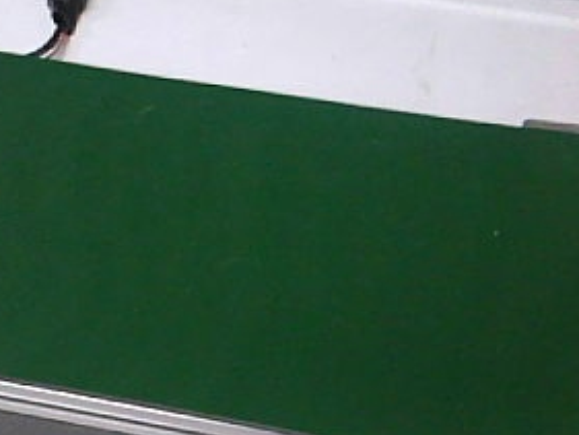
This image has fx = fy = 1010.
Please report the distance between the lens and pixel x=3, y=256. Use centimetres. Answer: Around 35.3 centimetres
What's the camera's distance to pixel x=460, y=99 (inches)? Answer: Around 20.2 inches
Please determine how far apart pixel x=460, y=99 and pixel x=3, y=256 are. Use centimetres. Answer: Around 25.5 centimetres
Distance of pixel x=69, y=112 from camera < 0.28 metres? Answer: No
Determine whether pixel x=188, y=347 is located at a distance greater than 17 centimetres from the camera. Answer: Yes
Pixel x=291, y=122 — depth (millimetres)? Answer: Around 401 millimetres
